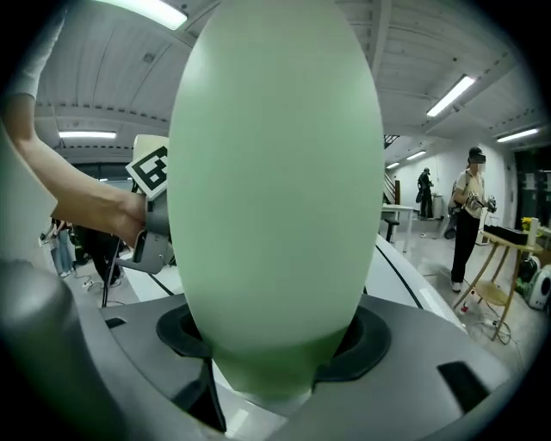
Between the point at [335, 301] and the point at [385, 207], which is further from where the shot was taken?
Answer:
The point at [385, 207].
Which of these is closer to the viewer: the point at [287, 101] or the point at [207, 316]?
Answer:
The point at [287, 101].
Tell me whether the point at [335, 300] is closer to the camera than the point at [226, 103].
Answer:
No.
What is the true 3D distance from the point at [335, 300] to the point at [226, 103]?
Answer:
10.7 cm.
